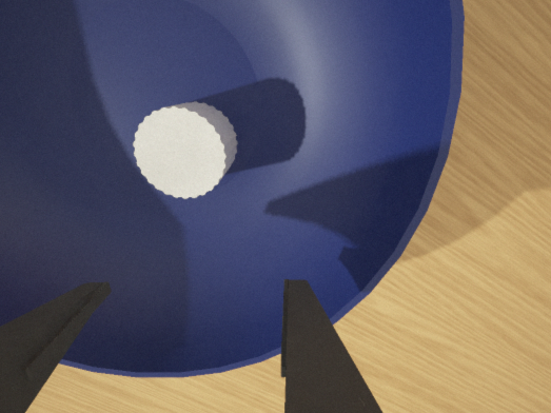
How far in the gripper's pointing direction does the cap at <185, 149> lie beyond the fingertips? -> about 2.1cm
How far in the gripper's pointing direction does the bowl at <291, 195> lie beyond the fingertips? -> about 4.1cm
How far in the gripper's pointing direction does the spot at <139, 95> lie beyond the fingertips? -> about 4.9cm
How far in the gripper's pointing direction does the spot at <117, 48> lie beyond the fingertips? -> about 4.8cm
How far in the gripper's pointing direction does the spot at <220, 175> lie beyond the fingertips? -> about 2.1cm
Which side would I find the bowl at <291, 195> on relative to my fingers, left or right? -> right
